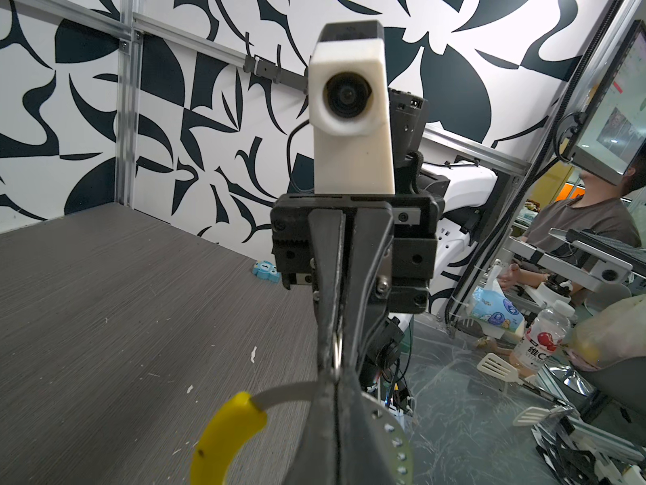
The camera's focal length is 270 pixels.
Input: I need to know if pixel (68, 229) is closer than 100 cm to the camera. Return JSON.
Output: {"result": true}
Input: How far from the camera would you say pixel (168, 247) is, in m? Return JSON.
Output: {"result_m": 0.693}
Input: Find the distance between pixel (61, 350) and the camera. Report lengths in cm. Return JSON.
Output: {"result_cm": 41.3}
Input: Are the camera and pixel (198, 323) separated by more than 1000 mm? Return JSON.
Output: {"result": false}
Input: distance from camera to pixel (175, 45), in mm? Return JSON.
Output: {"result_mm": 683}
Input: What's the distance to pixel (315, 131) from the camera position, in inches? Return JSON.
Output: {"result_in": 5.5}
